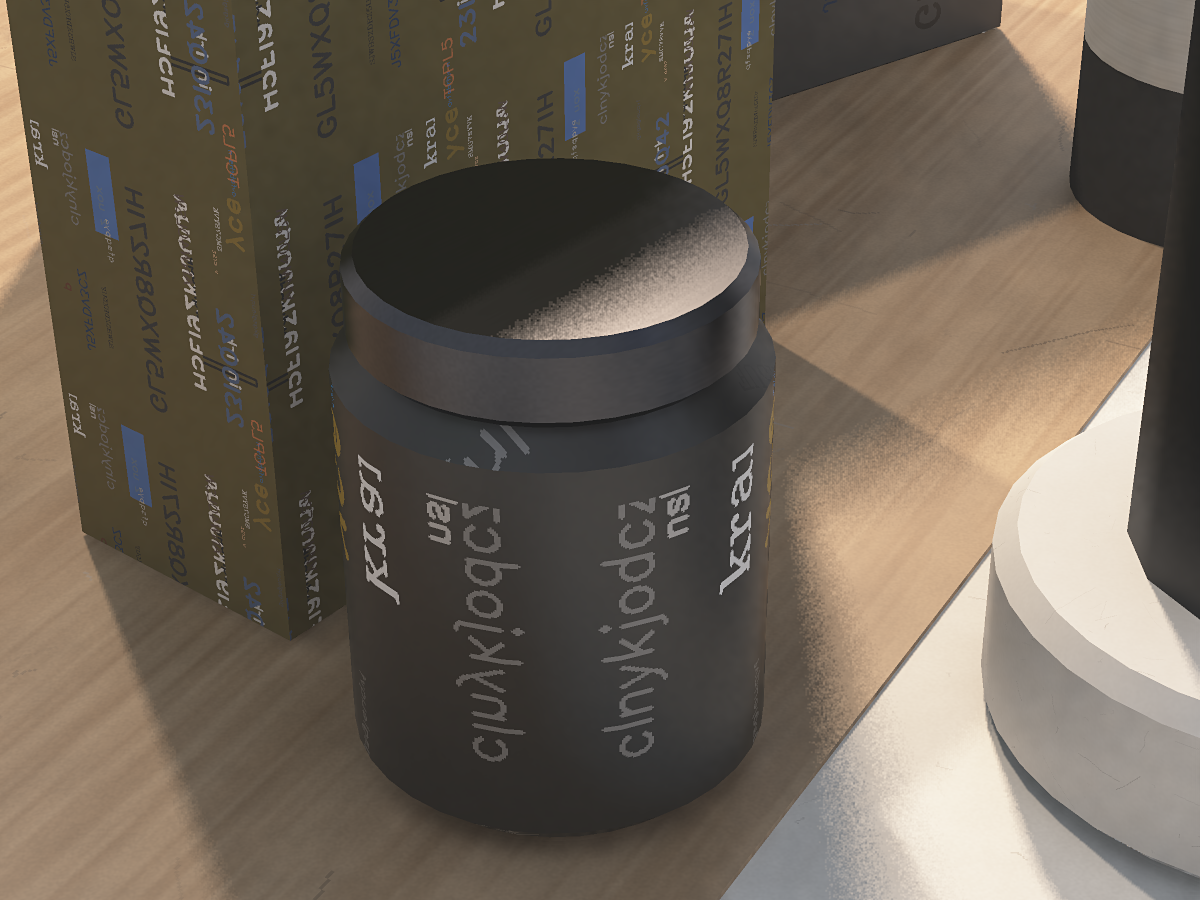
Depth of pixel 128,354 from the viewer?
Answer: about 44.9 centimeters
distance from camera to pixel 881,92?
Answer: about 66.8 centimeters
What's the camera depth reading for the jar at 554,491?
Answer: about 36.5 centimeters
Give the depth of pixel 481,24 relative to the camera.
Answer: about 43.9 centimeters
